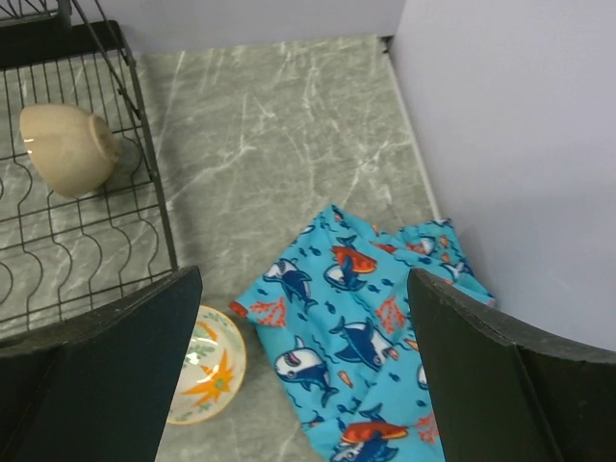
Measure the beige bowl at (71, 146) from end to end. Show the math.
Real size ≈ 10.3 cm
Endpoints: (51, 104), (91, 189)
Apparent size = √((91 - 51)² + (189 - 104)²) = 94 px
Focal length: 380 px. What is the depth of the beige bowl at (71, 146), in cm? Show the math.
Distance = focal length · real size / apparent size = 380 · 10.3 / 94 = 41.6 cm
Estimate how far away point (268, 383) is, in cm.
45.1
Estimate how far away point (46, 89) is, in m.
0.559
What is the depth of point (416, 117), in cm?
61.7
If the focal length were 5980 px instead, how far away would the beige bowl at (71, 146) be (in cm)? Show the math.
Distance = focal length · real size / apparent size = 5980 · 10.3 / 94 = 655.3 cm
